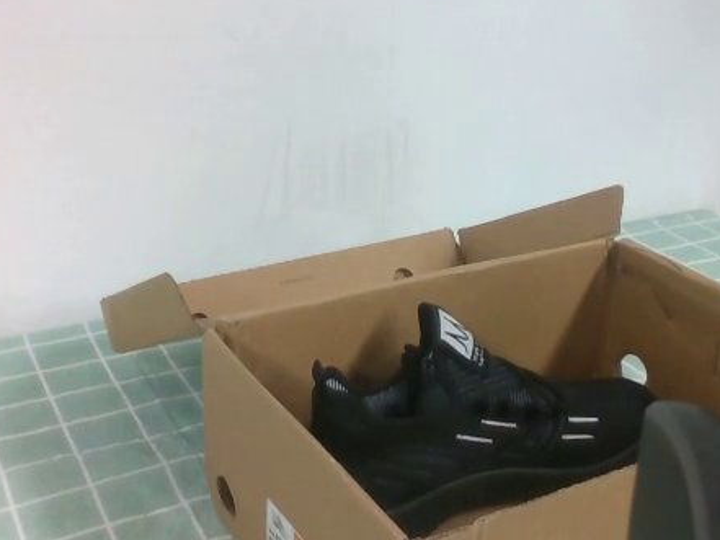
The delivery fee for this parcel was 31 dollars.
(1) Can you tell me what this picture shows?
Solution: An open cardboard box holding black footwear sits on a green tiled surface in front of a white wall.
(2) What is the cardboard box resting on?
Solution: The box is on a green tiled surface.
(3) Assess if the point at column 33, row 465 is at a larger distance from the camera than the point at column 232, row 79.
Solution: nope
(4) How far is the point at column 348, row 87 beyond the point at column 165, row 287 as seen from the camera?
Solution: roughly 25.0 centimetres
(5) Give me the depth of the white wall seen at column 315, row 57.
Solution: roughly 81.3 centimetres
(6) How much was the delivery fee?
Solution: 31 dollars.
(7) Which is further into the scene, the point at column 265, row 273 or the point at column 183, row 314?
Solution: the point at column 265, row 273
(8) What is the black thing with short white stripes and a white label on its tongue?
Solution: It is a black sneaker.
